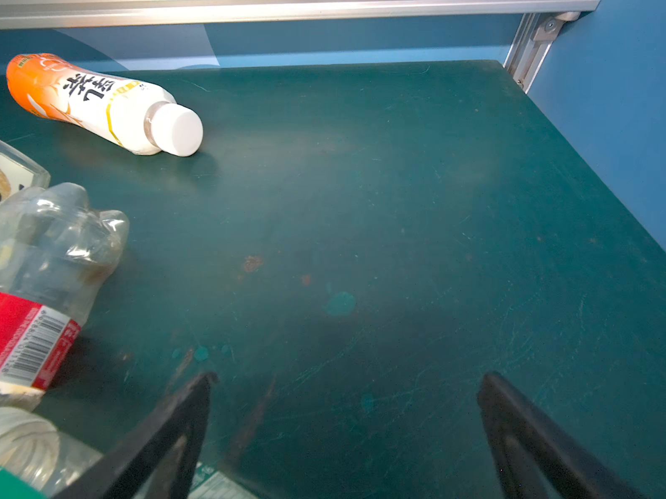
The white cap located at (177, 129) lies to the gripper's left.
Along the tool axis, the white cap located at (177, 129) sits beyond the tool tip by 0.195 m.
